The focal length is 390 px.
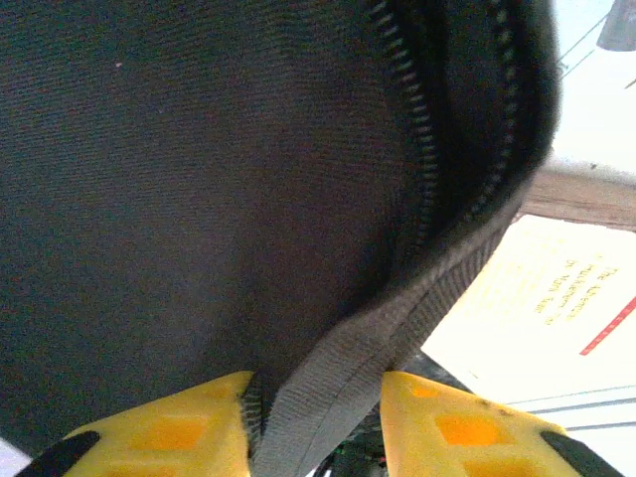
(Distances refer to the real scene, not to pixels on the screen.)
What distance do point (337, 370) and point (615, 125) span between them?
158mm

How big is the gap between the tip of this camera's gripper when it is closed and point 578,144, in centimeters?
15.6

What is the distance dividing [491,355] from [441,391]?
21.7 cm

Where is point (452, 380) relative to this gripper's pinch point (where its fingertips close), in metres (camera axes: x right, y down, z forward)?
(0.101, 0.069, 0.202)

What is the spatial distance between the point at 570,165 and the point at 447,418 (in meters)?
0.15

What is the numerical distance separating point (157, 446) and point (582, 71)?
0.503 ft

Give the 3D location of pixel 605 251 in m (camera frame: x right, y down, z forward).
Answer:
(0.127, 0.004, 0.171)

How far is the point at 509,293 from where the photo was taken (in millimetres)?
210

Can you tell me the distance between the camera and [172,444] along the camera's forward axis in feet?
0.23

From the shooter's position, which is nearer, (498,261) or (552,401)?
(498,261)

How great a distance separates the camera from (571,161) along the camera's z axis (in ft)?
0.57

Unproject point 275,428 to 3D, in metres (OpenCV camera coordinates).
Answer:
(-0.010, 0.044, 0.092)

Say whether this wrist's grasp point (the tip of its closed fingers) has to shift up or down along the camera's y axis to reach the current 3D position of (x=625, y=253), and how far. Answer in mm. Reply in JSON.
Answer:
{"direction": "up", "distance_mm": 30}

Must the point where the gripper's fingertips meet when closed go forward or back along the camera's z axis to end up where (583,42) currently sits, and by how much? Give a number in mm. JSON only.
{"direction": "forward", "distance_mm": 24}

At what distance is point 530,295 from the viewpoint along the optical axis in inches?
8.13

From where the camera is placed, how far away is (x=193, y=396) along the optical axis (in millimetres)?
76

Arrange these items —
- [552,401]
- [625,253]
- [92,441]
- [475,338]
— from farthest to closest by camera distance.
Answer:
[552,401] > [475,338] > [625,253] > [92,441]

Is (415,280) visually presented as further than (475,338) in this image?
No

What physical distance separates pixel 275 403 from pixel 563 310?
18.4 cm

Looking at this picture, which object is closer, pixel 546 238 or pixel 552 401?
pixel 546 238

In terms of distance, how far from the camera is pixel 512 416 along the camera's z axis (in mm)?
67

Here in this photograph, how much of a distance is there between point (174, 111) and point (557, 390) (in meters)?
0.31

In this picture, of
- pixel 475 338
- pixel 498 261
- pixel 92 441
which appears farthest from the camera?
pixel 475 338

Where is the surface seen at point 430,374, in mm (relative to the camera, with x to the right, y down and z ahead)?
(85, 99, 294)

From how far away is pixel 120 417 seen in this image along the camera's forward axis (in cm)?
6.8

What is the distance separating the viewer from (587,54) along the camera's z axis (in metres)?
0.12

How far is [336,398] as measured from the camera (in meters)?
0.09
